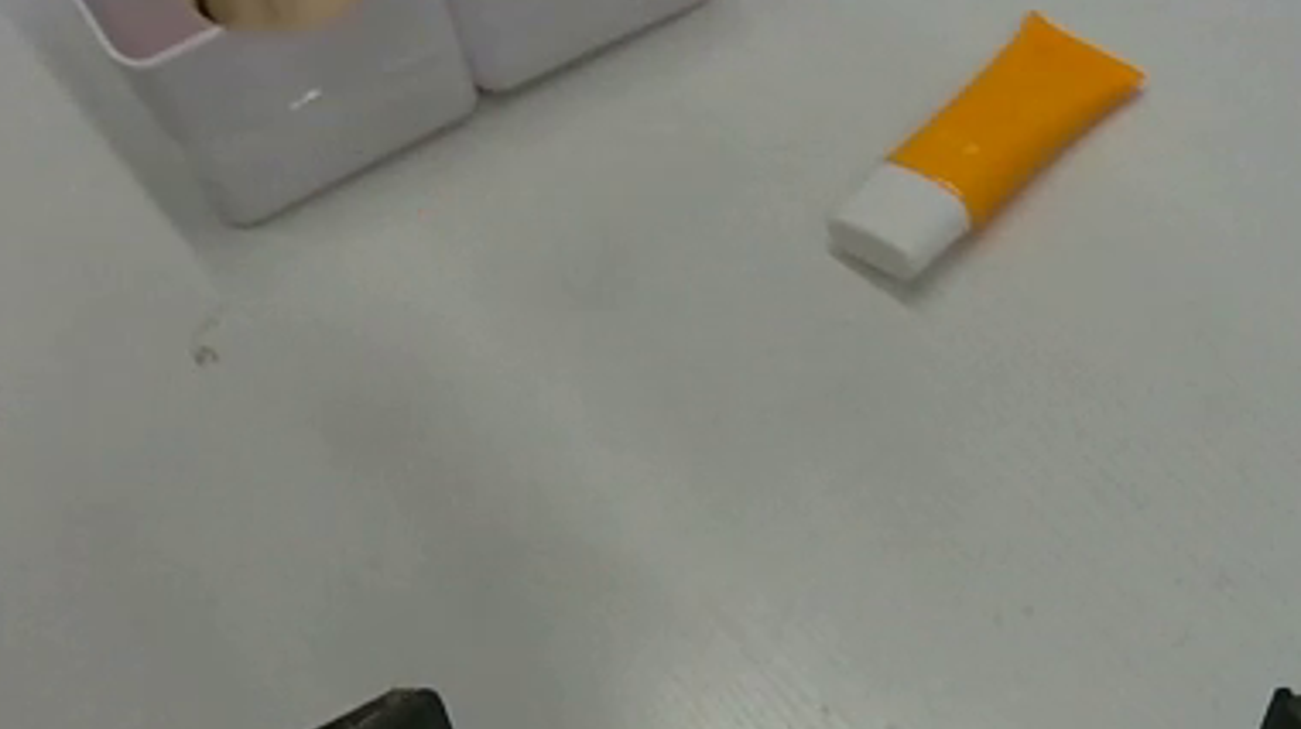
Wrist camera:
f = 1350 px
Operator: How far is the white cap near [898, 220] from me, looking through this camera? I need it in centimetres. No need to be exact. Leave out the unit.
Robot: 40
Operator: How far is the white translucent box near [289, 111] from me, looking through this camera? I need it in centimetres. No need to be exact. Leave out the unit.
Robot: 40
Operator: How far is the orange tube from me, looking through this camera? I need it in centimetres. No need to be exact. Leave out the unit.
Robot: 43
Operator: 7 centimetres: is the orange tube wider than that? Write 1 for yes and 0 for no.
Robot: 0
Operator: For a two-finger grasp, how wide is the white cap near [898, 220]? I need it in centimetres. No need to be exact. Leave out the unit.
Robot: 3
